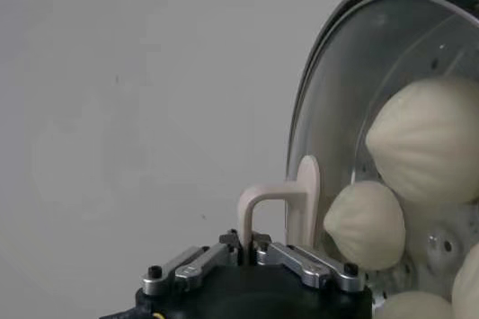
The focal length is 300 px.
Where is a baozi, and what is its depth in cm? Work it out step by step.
Location: (364, 226)
Endpoints: (338, 247), (399, 206)
Size in the image = √((399 - 338)² + (247 - 206)²) = 73 px
True size ≈ 6.0 cm
Distance from the camera = focal length × true size / size in the image = 300 × 6.0 / 73 = 24.7 cm
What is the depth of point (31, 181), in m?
0.494
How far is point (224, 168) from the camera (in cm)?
49.3
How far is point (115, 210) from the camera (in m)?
0.500
